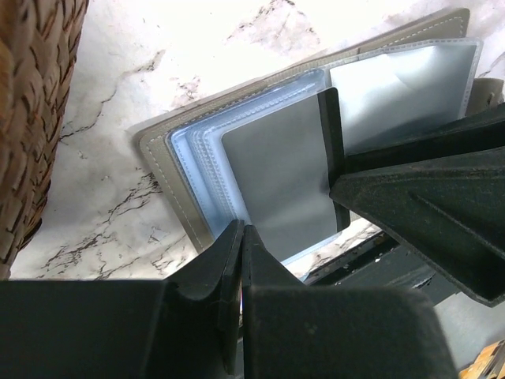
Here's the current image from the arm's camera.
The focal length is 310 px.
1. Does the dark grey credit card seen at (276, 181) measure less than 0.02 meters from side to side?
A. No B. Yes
A
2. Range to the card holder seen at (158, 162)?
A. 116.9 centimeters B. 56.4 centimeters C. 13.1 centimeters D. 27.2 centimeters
C
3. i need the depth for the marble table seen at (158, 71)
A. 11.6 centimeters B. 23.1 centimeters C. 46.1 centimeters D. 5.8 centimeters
A
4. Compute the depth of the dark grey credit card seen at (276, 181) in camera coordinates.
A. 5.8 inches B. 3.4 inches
A
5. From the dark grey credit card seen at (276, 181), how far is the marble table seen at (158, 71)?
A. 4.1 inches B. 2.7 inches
B
